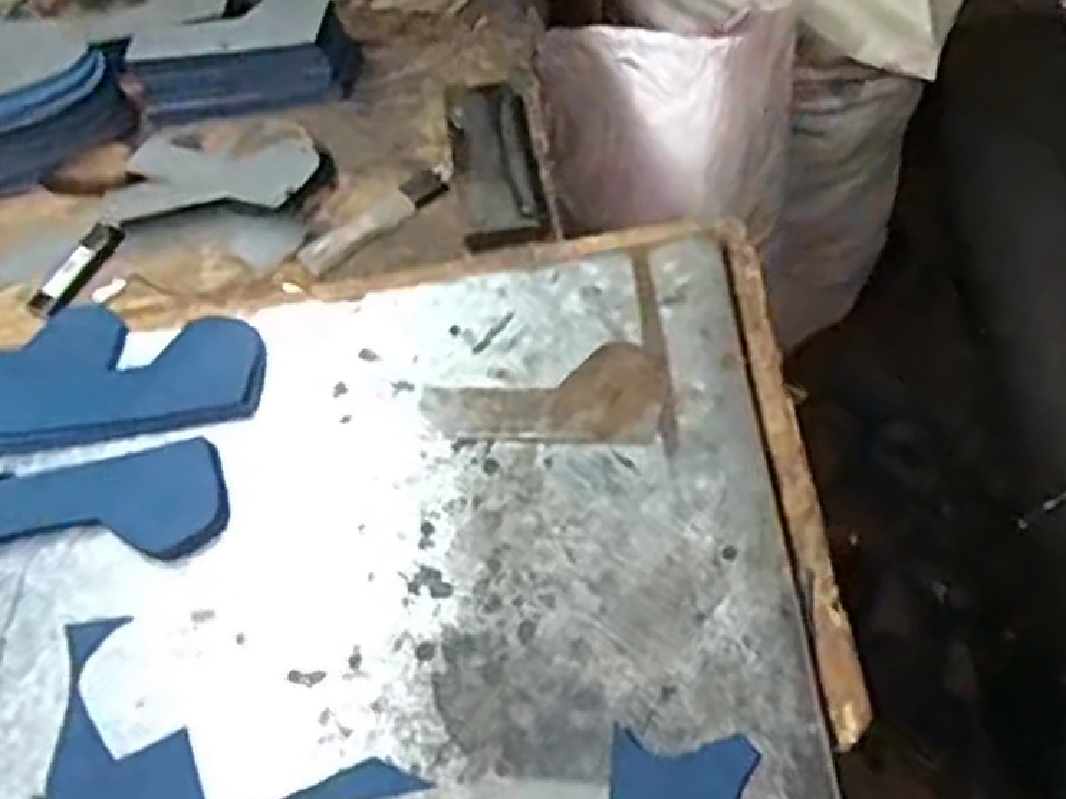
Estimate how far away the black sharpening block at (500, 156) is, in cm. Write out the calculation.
Endpoints: (485, 84), (512, 243)
Actual size ≈ 11.2 cm
Size in pixels = √((512 − 485)² + (243 − 84)²) = 161 px
Focal length ≈ 1070 px
Depth = focal length × actual size / size in pixels = 1070 × 11.2 / 161 = 74.4 cm
